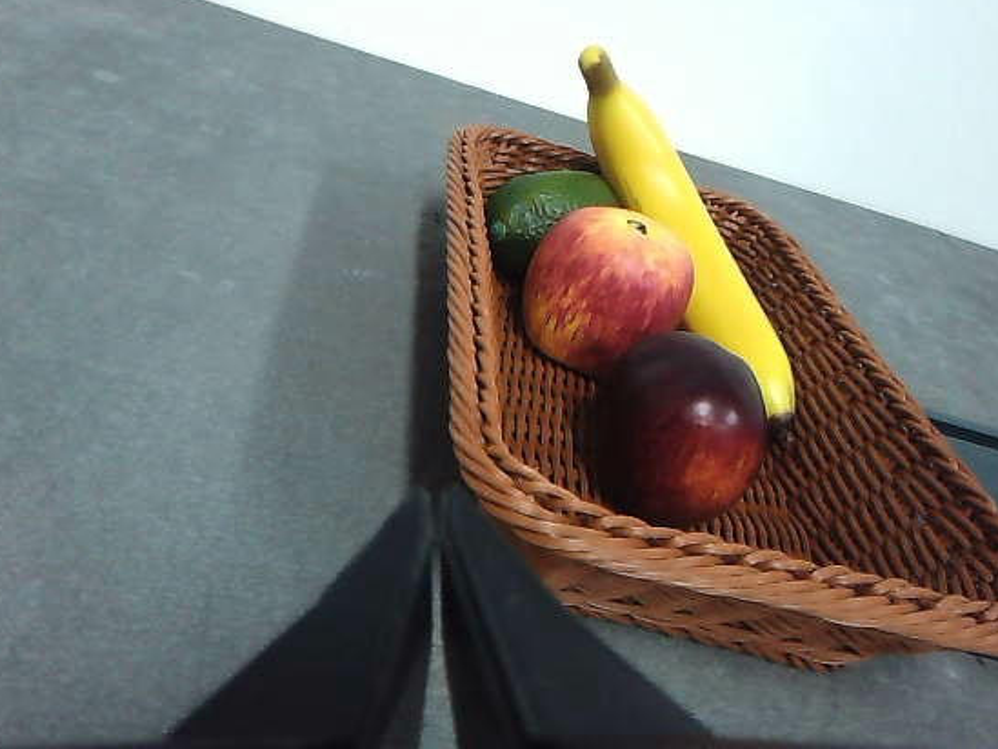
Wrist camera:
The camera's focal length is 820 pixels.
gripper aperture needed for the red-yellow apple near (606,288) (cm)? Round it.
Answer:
Best guess: 7 cm.
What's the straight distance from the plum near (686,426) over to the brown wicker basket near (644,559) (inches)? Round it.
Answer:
About 3 in, straight-line.
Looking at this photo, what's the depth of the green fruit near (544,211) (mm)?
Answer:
Maybe 394 mm.
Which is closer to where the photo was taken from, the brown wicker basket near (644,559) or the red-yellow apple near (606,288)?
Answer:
The brown wicker basket is closer to the camera.
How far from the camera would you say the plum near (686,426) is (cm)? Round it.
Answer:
Around 27 cm.
